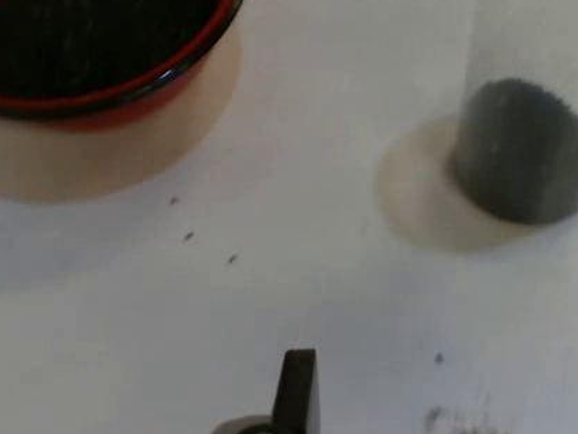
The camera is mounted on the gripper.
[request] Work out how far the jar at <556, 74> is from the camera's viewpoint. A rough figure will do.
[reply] Around 28 cm.
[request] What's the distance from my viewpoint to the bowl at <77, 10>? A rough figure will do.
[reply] About 39 cm from the camera.
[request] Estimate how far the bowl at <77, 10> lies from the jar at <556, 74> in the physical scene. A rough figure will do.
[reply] roughly 22 cm
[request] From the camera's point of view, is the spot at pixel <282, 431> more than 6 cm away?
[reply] Yes
